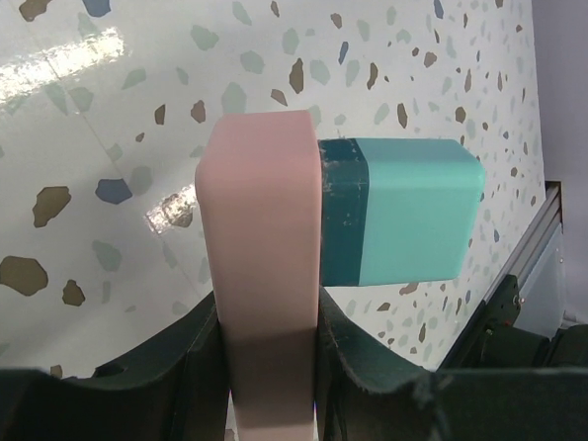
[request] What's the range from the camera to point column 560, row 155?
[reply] 56.4 centimetres
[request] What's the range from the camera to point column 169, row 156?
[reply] 19.0 centimetres
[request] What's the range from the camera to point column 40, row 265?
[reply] 15.9 centimetres
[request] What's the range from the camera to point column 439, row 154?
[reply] 10.4 centimetres
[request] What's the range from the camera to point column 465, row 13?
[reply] 35.8 centimetres
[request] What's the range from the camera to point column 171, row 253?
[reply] 19.7 centimetres
